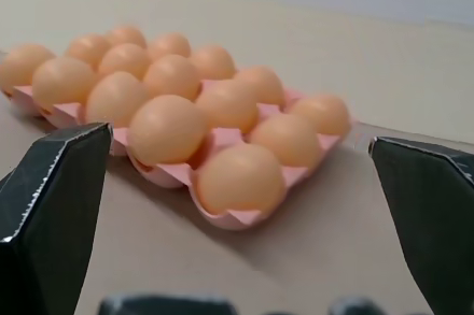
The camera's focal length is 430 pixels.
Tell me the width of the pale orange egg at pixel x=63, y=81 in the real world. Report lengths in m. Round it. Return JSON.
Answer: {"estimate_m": 0.04}
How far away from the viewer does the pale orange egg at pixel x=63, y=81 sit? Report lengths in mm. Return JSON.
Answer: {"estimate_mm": 270}
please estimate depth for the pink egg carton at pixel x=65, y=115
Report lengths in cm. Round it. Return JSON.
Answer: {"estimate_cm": 27}
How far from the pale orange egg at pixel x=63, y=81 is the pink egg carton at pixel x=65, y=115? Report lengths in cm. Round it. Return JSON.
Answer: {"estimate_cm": 2}
